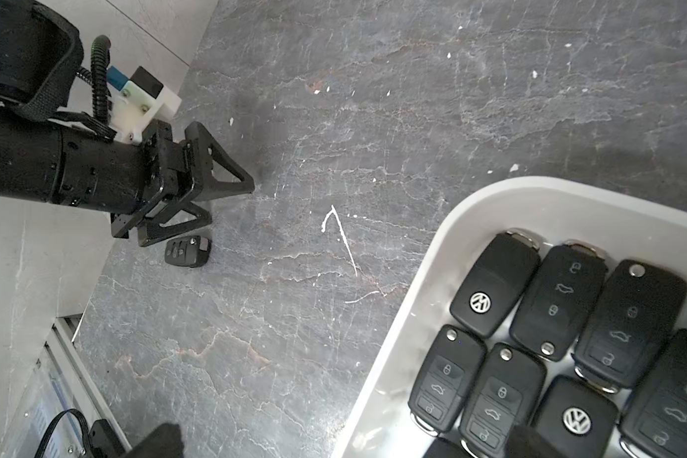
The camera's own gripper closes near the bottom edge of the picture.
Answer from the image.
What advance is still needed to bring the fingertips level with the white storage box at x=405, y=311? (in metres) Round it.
0.10 metres in the pointing direction.
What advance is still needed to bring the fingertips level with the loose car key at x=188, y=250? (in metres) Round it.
0.28 metres in the pointing direction.
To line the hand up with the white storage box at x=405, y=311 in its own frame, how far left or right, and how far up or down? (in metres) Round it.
Move the gripper 0.03 metres right and 0.03 metres down.
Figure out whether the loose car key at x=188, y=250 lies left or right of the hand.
Left.
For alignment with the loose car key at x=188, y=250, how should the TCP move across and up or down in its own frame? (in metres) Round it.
The in-plane displacement from the gripper axis to the loose car key at x=188, y=250 amounts to 0.19 metres left and 0.09 metres down.
